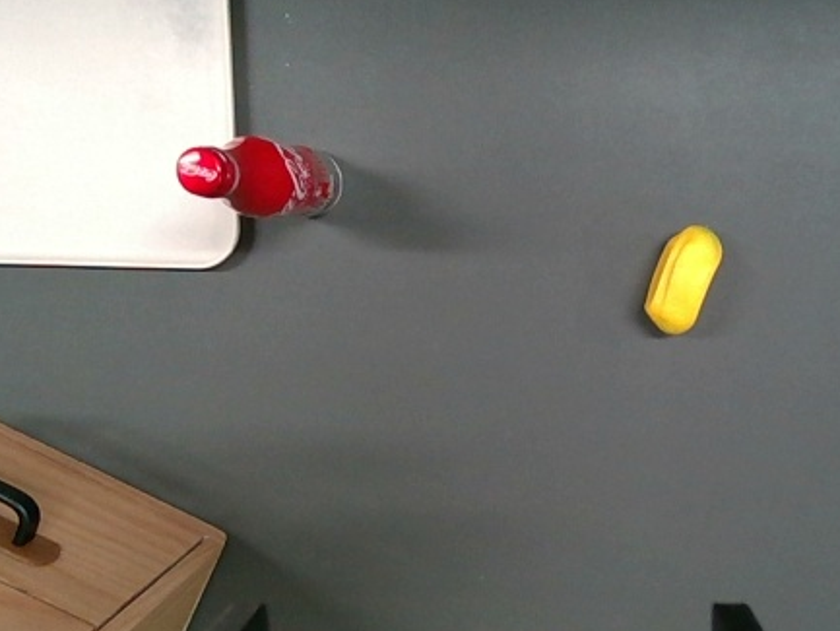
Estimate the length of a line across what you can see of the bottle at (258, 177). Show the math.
Physical span ≈ 4.8 cm
Edge pixels: (258, 138), (258, 216)
Apparent span = 216 − 138 = 78 px
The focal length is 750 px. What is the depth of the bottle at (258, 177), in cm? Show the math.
Depth = focal length × physical span / apparent span = 750 × 4.8 / 78 = 46.2 cm
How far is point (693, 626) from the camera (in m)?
0.649
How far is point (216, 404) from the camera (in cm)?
62.2
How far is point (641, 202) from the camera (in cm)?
58.3
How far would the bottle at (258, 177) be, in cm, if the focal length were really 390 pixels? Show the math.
Depth = focal length × physical span / apparent span = 390 × 4.8 / 78 = 24.0 cm
